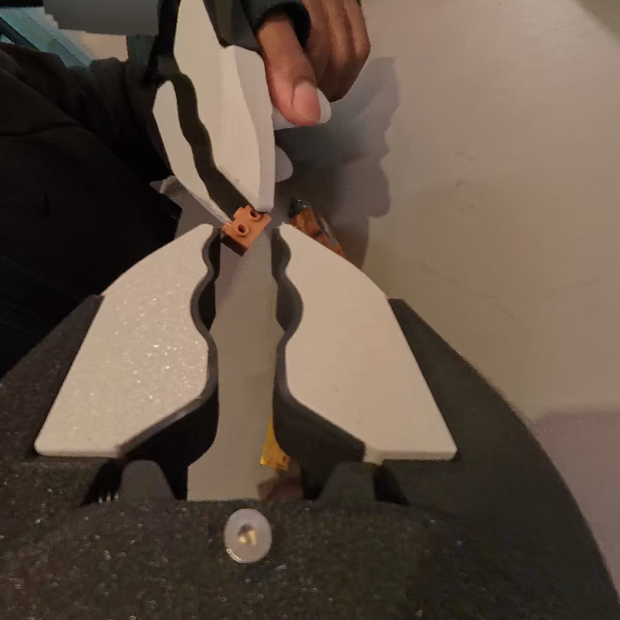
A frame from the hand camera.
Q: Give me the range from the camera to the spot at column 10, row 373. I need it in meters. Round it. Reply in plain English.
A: 0.07 m or so.
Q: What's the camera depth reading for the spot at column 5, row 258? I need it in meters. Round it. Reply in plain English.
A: About 0.22 m from the camera.
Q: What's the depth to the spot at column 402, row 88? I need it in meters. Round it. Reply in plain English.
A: Roughly 0.25 m from the viewpoint.
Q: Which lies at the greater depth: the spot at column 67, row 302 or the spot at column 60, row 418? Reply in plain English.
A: The spot at column 67, row 302 is further away.
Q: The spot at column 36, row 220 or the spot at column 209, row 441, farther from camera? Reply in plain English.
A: The more distant is the spot at column 36, row 220.
